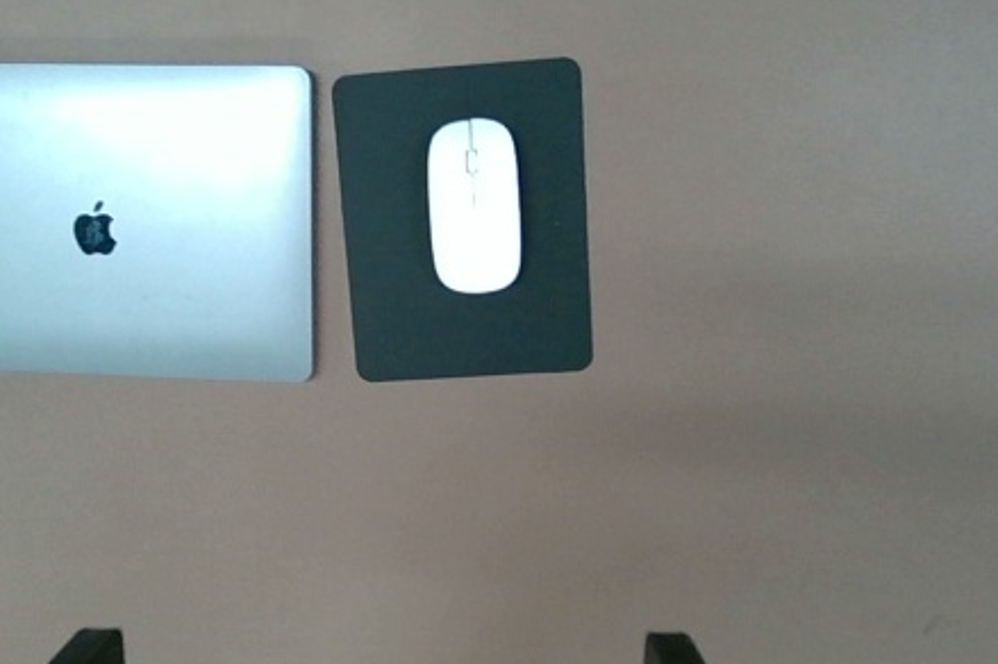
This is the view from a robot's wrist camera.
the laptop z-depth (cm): 60.2
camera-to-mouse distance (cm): 57.8
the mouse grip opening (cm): 6.0
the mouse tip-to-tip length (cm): 11.4
